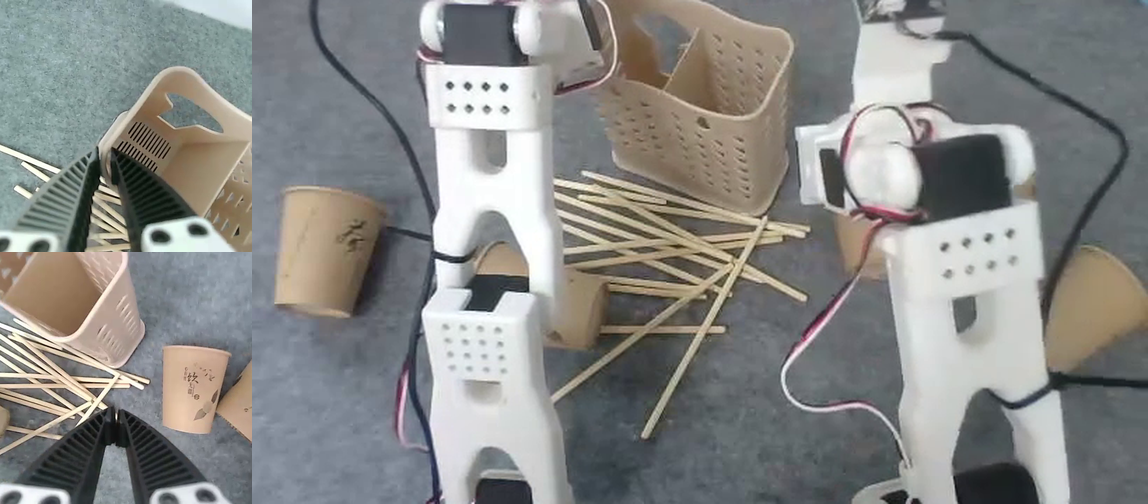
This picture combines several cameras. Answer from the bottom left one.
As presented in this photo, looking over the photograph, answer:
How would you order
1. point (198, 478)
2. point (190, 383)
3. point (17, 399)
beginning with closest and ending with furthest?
point (198, 478) < point (190, 383) < point (17, 399)

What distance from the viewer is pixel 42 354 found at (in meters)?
0.315

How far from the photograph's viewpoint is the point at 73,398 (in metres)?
0.310

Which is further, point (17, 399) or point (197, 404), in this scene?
point (17, 399)

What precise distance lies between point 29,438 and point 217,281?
0.315 meters

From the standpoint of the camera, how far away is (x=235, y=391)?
0.824ft

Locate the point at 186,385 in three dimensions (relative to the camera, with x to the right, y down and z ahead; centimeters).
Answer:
(6.1, 0.8, 24.0)

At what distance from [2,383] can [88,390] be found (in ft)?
0.378

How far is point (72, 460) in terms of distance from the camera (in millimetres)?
92

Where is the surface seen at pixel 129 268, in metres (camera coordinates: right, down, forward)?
(0.005, -0.150, 0.324)

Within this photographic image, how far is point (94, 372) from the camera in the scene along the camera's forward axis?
311 mm

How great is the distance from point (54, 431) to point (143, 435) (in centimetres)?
22.5

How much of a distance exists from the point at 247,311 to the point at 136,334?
15.1cm

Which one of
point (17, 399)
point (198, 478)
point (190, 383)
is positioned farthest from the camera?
point (17, 399)

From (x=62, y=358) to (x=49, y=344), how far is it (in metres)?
0.025

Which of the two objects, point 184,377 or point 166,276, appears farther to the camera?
point 166,276

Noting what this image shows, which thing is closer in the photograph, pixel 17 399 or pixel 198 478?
pixel 198 478

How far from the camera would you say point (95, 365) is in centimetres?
30.7

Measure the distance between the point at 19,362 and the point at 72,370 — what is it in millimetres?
74

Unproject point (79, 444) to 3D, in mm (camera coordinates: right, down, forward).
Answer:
(-20, 28, 100)

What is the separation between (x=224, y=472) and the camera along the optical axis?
0.280 m

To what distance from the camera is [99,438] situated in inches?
4.26

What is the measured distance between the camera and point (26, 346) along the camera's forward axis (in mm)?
319
